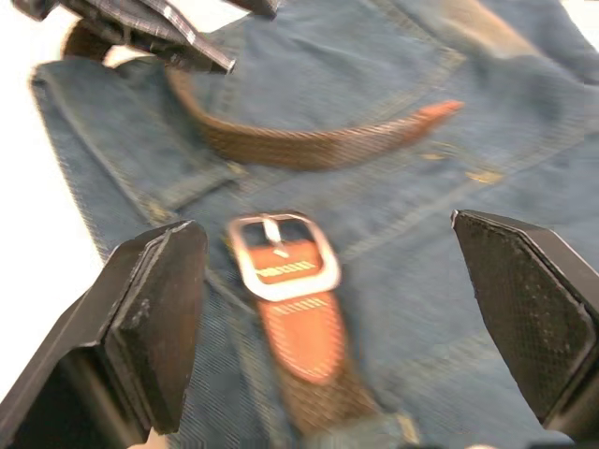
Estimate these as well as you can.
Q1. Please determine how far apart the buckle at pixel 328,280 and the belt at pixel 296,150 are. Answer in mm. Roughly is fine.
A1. ~73 millimeters.

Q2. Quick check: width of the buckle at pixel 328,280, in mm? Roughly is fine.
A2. ~42 millimeters.

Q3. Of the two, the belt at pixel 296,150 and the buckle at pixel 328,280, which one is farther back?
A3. The belt.

